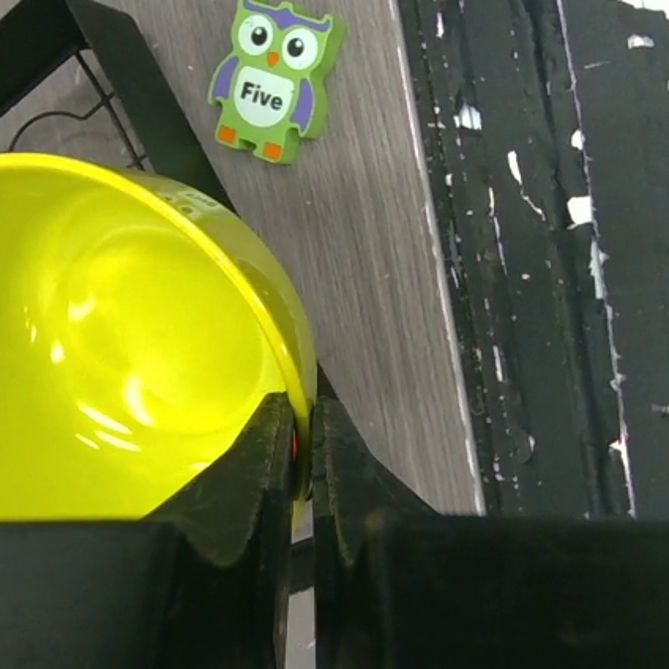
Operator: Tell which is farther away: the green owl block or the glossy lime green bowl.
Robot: the green owl block
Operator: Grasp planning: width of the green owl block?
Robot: 0.052 m
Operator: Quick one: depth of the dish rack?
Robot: 0.339 m
